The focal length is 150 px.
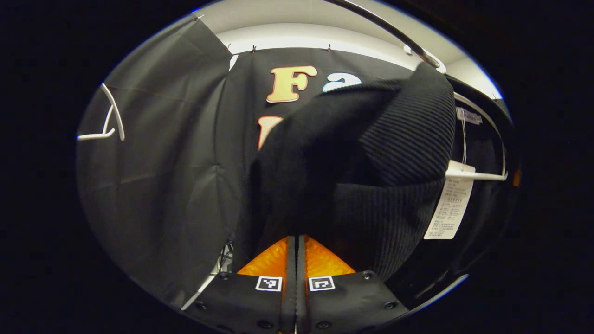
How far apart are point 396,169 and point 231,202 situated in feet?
2.968

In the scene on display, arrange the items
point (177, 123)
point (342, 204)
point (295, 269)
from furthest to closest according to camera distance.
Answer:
point (177, 123), point (342, 204), point (295, 269)

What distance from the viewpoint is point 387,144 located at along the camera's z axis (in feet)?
0.277

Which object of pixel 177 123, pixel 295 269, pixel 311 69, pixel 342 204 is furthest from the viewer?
pixel 311 69

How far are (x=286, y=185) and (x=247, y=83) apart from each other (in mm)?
937

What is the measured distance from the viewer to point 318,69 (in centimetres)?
70.9

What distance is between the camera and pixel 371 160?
3.74 inches

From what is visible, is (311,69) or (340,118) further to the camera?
(311,69)

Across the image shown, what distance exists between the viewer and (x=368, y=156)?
0.098 m

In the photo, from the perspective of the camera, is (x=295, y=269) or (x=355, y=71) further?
(x=355, y=71)

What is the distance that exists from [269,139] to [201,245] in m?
0.926

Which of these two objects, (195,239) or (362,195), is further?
(195,239)

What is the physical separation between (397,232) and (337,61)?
1.063 m

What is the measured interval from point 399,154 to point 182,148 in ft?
2.603

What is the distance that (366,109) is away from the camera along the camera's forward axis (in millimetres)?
101

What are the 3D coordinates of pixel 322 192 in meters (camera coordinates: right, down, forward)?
(0.022, 0.023, 0.121)

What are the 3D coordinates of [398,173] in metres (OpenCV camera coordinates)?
(0.063, 0.004, 0.076)

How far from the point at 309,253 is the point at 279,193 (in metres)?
0.067

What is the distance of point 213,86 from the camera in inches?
26.07

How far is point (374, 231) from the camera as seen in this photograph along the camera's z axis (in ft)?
0.270

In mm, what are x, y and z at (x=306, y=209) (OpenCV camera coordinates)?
(9, 42, 127)

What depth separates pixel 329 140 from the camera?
116 millimetres

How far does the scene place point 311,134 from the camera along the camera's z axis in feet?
0.391
